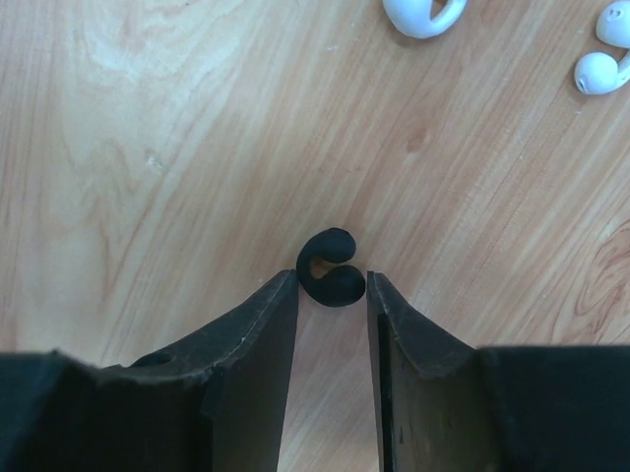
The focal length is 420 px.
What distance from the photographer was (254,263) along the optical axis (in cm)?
15.0

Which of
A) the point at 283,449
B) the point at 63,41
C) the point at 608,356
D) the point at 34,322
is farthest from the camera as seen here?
the point at 283,449

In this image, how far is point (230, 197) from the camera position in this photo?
14.1 centimetres

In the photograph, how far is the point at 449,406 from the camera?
0.132 feet

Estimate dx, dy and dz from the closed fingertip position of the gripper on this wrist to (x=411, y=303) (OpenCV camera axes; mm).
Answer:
(32, 9, 12)

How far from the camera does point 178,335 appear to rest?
15.7 cm

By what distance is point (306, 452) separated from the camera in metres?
0.18

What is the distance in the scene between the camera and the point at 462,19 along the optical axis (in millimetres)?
126

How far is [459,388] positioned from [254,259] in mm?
118

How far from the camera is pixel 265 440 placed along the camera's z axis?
99mm

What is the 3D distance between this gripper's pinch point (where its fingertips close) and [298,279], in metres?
0.01

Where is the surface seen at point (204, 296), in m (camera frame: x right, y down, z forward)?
(-0.039, 0.021, 0.153)

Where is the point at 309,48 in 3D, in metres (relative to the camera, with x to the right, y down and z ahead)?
(-0.001, -0.056, 0.126)

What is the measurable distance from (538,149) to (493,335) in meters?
0.08

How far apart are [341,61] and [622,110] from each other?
102 mm

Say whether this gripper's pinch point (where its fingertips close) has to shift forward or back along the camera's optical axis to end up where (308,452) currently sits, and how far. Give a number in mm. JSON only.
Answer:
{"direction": "forward", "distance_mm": 34}

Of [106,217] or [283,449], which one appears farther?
[283,449]

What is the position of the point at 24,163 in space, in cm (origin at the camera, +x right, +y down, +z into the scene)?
(-8.6, -2.2, 13.2)

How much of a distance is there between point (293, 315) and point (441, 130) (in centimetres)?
7.9

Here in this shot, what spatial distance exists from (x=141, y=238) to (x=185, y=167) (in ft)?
0.09

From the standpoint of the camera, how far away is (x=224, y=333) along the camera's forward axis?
0.09m

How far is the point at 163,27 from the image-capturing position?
0.12 m

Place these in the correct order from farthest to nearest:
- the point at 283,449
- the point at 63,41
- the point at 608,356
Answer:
the point at 283,449 → the point at 63,41 → the point at 608,356

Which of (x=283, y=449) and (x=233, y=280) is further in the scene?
(x=283, y=449)

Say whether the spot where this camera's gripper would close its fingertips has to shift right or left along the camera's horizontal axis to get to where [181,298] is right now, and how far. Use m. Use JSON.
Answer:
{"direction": "left", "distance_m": 0.052}

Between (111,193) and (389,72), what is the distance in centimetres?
9.5
